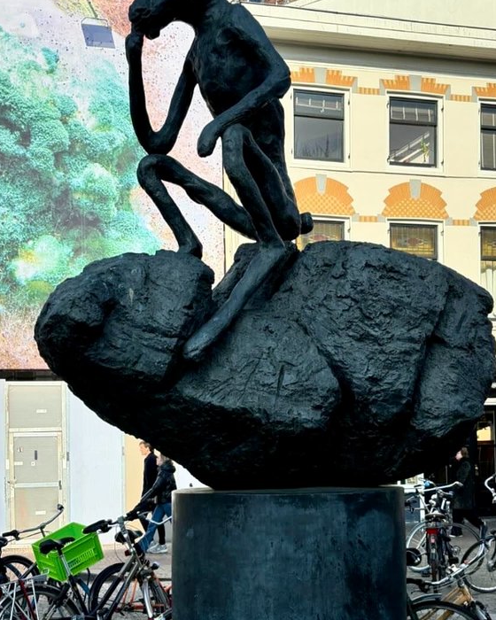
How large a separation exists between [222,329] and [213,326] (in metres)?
0.05

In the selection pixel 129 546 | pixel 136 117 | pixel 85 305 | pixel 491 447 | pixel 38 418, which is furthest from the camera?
pixel 491 447

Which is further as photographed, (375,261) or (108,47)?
(108,47)

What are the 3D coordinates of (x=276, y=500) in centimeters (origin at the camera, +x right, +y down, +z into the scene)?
(14, 94, 598)

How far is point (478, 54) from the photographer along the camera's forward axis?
24.6m

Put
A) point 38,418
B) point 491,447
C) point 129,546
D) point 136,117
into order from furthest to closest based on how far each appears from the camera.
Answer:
point 491,447 → point 38,418 → point 129,546 → point 136,117

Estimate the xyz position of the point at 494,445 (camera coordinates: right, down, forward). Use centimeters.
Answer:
(487, 266, 2400)

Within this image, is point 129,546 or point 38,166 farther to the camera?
point 38,166

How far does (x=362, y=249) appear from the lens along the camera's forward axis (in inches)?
257

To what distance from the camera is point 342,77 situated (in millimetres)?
23884

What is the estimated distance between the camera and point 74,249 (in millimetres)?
20844

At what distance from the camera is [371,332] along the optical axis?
6.31 m

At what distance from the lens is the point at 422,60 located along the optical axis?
24.5 m

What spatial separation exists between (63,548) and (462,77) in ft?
58.4

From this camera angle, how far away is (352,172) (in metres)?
23.8

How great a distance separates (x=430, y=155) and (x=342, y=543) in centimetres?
1903

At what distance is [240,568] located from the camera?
19.6 feet

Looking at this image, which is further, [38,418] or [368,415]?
[38,418]

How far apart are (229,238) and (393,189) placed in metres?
3.50

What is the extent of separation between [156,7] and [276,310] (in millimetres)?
1790

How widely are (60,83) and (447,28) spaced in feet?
27.5

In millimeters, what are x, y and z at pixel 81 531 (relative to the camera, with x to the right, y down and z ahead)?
(-1341, 1781, 9795)

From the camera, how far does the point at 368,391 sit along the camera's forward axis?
623 cm
